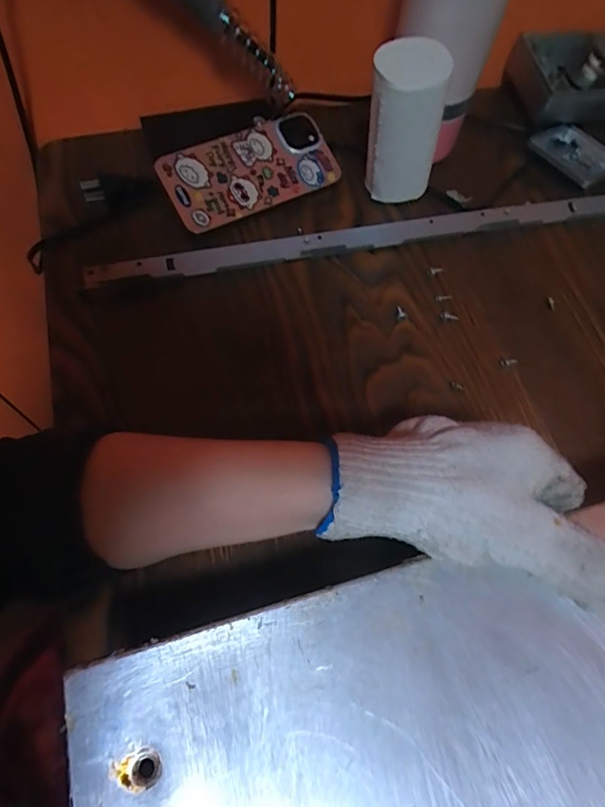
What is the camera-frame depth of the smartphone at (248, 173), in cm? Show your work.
Edge pixels: (169, 199), (325, 140)
Actual size parallel to the image plane: about 13.3 cm
Size in pixels = sqrt((325 - 169)^2 + (199 - 140)^2) = 167 px
Focal length: about 470 px
Distance from the camera = focal length * actual size / size in pixels = 470 * 13.3 / 167 = 37.4 cm
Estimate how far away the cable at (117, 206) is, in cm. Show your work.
Edge pixels: (28, 261), (156, 179)
Actual size parallel to the image plane: about 12.1 cm
Size in pixels = sqrt((156 - 28)^2 + (261 - 179)^2) = 152 px
Distance from the camera = focal length * actual size / size in pixels = 470 * 12.1 / 152 = 37.4 cm
